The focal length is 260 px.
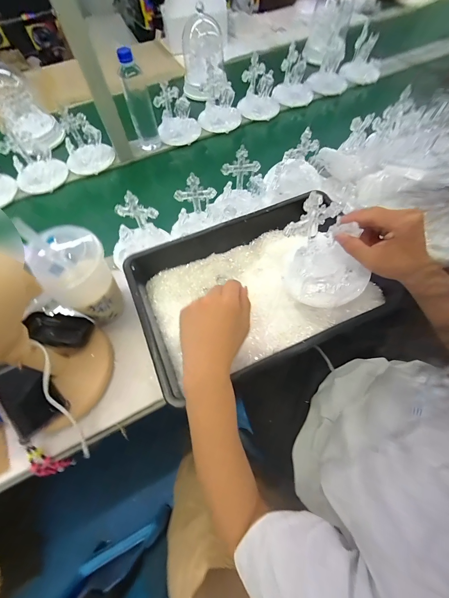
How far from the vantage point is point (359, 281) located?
38.1 centimetres

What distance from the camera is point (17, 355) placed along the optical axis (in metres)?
0.343

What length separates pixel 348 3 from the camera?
0.906 metres

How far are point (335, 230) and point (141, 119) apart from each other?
2.077 feet

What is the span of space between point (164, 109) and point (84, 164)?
273 mm

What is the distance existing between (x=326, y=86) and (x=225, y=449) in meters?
1.105

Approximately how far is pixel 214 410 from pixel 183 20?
1.330 m

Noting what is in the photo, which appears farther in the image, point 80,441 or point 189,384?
point 80,441

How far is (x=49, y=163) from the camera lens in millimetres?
712

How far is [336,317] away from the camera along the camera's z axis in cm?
42.9

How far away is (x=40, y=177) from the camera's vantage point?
2.171 feet

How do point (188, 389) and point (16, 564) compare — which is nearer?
point (188, 389)

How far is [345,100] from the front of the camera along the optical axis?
88.2 cm

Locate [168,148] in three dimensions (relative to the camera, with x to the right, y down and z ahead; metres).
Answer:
(-0.163, -0.443, 0.757)

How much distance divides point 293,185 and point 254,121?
15.31 inches

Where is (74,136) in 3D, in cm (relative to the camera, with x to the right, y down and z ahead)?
(-40.7, -44.0, 69.8)

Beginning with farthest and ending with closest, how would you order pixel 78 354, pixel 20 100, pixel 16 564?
pixel 16 564 > pixel 20 100 > pixel 78 354

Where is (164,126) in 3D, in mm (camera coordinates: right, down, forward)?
(-176, -503, 751)

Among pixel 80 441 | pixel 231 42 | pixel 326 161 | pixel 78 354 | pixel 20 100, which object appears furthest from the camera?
pixel 231 42

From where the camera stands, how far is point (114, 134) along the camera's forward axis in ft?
2.218

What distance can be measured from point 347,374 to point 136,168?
770 mm

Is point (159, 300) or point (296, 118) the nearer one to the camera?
point (159, 300)

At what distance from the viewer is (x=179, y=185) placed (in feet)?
2.648
